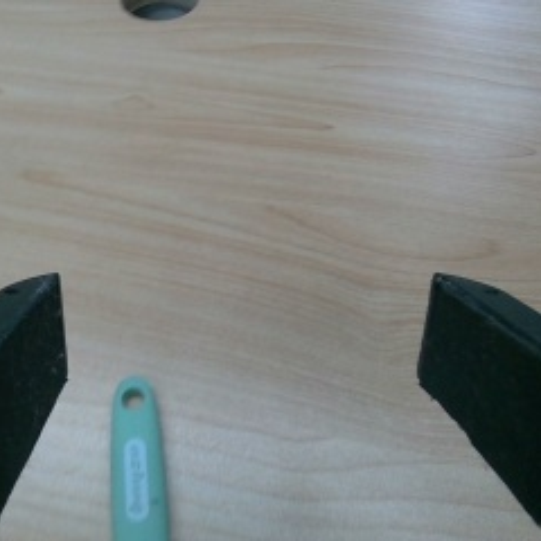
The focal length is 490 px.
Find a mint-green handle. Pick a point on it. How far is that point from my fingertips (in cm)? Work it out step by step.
Where the fingertips would meet: pixel (240, 298), depth: about 11.2 cm
Mint-green handle: pixel (138, 474), depth: about 15.3 cm
Ahead = object depth - fingertip depth = 15.3 - 11.2 = 4.1 cm
Right of the fingertips: about -2.9 cm
Down from the fingertips: about 5.8 cm
Distance = sqrt(ahead^2 + right^2 + down^2) = sqrt(4.1^2 + (-2.9)^2 + 5.8^2) = 7.7 cm
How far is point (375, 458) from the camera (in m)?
0.164
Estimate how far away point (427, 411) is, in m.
0.172
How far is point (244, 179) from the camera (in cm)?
22.8
